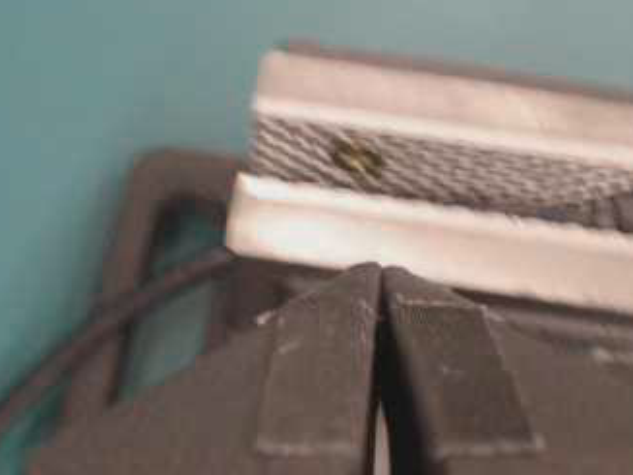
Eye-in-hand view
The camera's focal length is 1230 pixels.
Query: Work out how far the surface at (239, 171) is from the camera's viewpoint. Use a full sentence.
Result: From the lens, the surface at (239, 171) is about 29.1 cm away.
Query: what depth is the surface at (190, 90) at
Use a full sentence.
Result: The surface at (190, 90) appears at a camera distance of 31.5 cm.
Query: what depth is the surface at (208, 406) at
Use a full sentence.
Result: The estimated depth of the surface at (208, 406) from the camera is 9.7 cm.
Query: distance from camera to the surface at (405, 161)? Use a full sentence.
Result: In this image, the depth of the surface at (405, 161) is roughly 24.5 cm.
Query: Straight-line distance, the surface at (190, 90) to the surface at (239, 171)? Use a full sentence.
Result: In the real scene, the surface at (190, 90) and the surface at (239, 171) are separated by 3.5 cm, point to point.
Query: From the camera, how far is the surface at (59, 113)? Use a full sentence.
Result: The distance from the camera to the surface at (59, 113) is 30.7 cm.
Query: Give me the range from the camera to the surface at (64, 210). Use a full sentence.
Result: The camera's distance to the surface at (64, 210) comes out to 28.9 cm.
Query: I need to know if the surface at (122, 84) is closer than 50 cm to the camera. Yes or no?
Result: Yes
